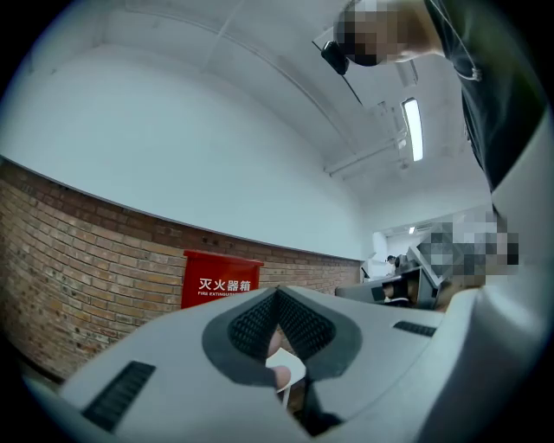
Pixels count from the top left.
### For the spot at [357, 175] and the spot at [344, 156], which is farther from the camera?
spot at [357, 175]

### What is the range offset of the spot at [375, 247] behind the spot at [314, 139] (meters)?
0.90

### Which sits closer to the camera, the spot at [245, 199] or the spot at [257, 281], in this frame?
spot at [257, 281]

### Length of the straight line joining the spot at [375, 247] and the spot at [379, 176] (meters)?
1.70

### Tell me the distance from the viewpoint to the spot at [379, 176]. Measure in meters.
2.54

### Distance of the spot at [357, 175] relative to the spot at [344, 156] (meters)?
0.65

